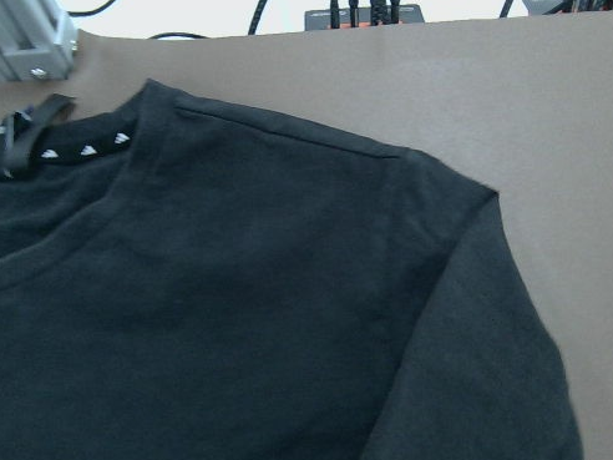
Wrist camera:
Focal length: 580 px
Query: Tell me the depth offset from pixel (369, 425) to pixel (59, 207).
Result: Approximately 55 mm.
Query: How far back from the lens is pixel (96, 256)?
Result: Approximately 280 mm.
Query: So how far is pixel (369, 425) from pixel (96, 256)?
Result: Approximately 152 mm.
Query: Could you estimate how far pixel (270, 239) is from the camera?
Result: Approximately 281 mm.
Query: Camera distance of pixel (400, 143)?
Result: Approximately 308 mm.
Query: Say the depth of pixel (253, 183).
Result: Approximately 296 mm.
